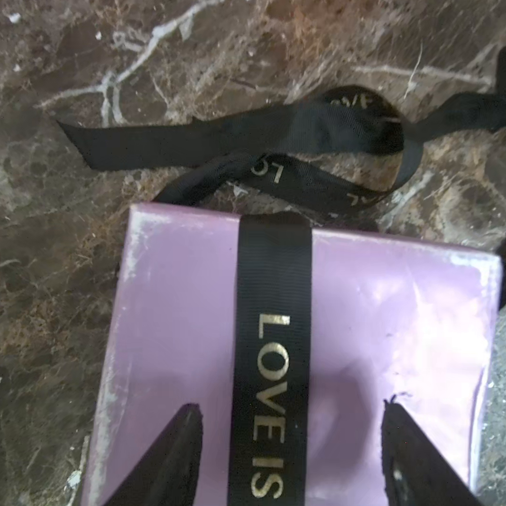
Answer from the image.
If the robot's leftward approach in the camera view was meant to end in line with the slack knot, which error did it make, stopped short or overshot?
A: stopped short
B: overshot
B

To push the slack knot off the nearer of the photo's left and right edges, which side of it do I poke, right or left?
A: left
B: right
A

